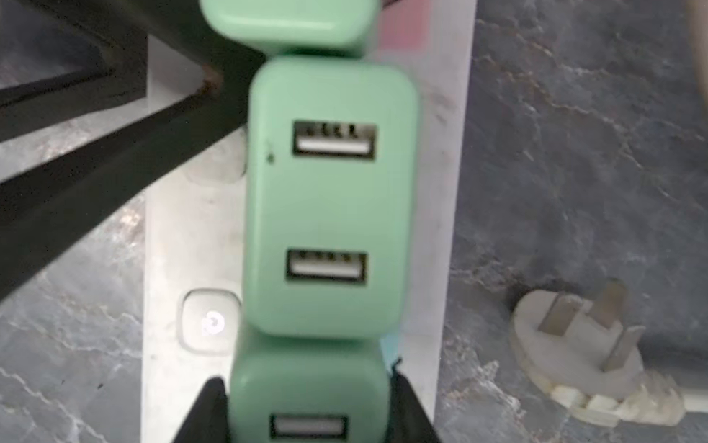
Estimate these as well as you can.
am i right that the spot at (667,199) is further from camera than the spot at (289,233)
yes
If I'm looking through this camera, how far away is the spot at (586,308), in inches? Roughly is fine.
7 inches
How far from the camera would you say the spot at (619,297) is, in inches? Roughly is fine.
7 inches
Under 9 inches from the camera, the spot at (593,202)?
yes
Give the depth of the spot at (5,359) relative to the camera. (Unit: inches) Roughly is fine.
6 inches
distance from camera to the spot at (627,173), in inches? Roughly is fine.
6 inches
